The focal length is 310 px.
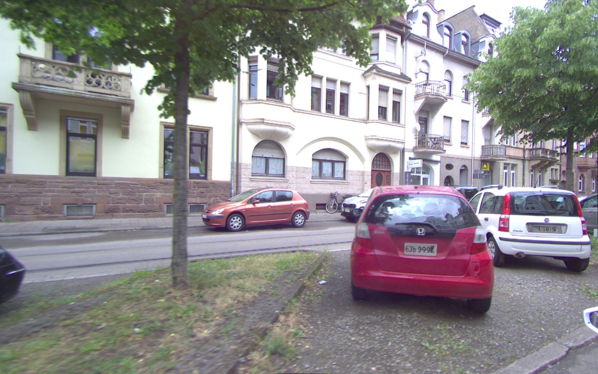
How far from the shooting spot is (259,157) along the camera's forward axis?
629 inches

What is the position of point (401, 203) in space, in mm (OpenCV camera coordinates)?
(1204, 169, 3703)

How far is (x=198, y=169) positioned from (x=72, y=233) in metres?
6.29

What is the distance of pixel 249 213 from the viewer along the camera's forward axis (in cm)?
1097

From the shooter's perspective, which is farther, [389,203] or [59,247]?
[59,247]

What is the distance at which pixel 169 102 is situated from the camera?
403cm

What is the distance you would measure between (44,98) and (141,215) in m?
5.33

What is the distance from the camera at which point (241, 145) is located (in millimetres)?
15030

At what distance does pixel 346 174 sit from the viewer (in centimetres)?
1862

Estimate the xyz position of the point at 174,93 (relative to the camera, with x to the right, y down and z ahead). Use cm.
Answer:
(-145, -106, 352)

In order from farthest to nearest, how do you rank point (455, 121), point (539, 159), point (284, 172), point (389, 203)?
1. point (539, 159)
2. point (455, 121)
3. point (284, 172)
4. point (389, 203)

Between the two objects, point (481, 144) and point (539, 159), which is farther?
point (539, 159)

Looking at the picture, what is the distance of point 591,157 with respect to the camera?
124ft

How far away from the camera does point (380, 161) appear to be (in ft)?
66.1

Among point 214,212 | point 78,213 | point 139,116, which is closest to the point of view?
point 214,212

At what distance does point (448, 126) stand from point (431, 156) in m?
3.36

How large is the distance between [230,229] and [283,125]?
697 cm

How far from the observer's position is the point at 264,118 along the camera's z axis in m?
15.0

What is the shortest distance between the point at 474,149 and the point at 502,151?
103 inches

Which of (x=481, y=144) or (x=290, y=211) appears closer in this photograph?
(x=290, y=211)

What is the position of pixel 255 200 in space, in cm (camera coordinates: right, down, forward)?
(-167, 39, 1115)

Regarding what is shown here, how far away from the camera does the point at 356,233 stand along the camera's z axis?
3884 millimetres

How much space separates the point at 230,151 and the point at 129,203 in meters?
4.88
